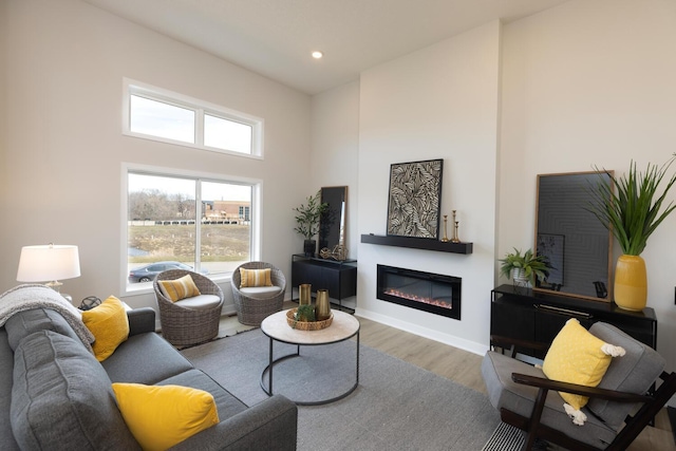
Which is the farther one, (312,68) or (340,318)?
(312,68)

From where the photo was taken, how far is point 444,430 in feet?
7.07

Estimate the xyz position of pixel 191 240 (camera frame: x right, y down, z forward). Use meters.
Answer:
(-2.13, 0.22, 4.41)

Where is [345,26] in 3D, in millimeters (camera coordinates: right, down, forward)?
(93, -2338, 3564)

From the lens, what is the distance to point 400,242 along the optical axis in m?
3.98

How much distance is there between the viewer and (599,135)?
115 inches

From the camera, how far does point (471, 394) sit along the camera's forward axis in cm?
258

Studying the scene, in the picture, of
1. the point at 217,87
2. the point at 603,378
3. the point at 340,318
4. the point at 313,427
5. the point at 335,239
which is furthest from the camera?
the point at 335,239

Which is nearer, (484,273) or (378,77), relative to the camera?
(484,273)

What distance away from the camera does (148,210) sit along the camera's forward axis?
3.95 meters

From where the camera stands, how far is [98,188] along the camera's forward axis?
11.2 feet

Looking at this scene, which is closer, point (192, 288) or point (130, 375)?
point (130, 375)

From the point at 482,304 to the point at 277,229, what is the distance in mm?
3342

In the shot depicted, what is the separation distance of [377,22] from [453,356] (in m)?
3.87

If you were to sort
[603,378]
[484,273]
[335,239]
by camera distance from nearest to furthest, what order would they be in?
[603,378] → [484,273] → [335,239]

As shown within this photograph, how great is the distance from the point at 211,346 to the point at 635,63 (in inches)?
199

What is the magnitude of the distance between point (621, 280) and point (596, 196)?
0.83 metres

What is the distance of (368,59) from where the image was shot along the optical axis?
4.32 m

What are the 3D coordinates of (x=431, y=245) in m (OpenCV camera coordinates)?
(1.14, 0.25, 3.70)

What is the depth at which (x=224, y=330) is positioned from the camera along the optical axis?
12.8 feet

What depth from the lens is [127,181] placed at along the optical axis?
3.64 metres

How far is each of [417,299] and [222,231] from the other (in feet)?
10.2

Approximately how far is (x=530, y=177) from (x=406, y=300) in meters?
2.11
